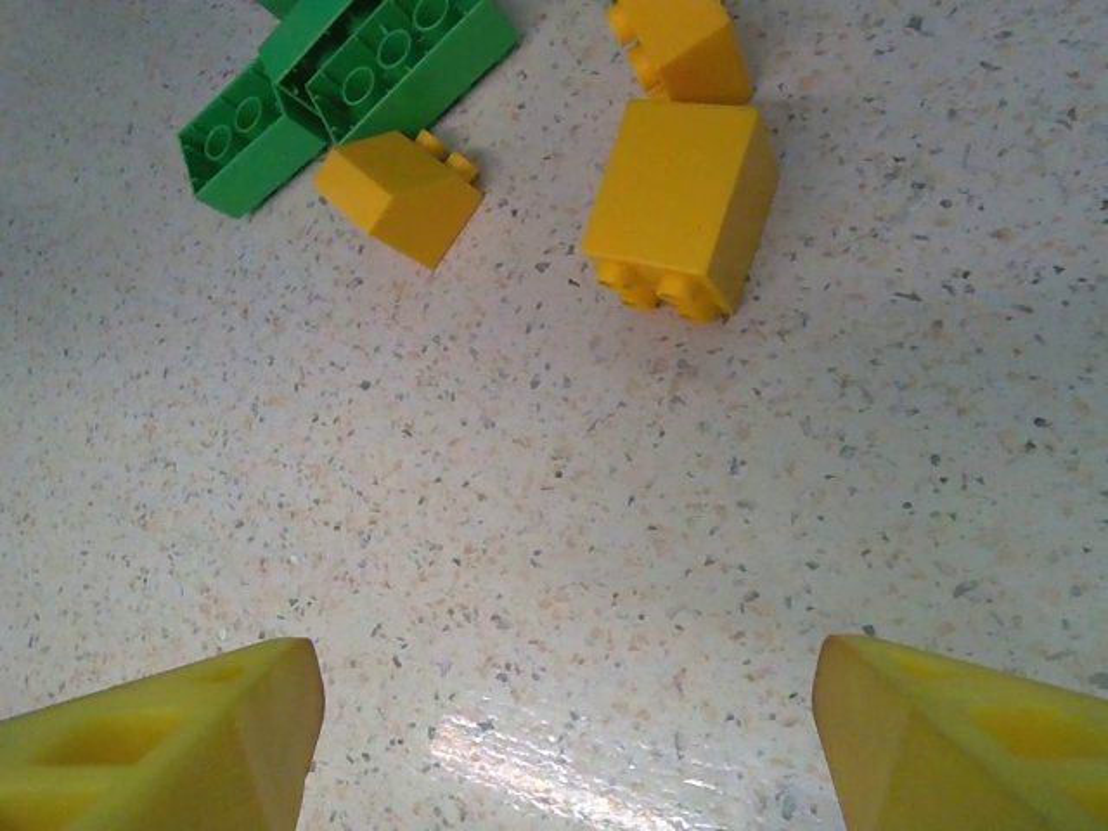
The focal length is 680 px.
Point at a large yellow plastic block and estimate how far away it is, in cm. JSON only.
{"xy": [679, 206], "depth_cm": 14.8}
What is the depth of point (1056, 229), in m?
0.144
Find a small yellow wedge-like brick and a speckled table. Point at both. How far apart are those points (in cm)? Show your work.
Small yellow wedge-like brick: at (402, 194), depth ≈ 18.9 cm
Speckled table: at (521, 487), depth ≈ 19.1 cm
Offset across the image ≈ 8.8 cm
Depth offset = 19.1 - 18.9 = 0.2 cm
Total distance = √(offset across the image² + depth offset²) = √(8.8² + 0.2²) = 8.8 cm
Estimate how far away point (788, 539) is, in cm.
15.8
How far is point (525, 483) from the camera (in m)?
0.190
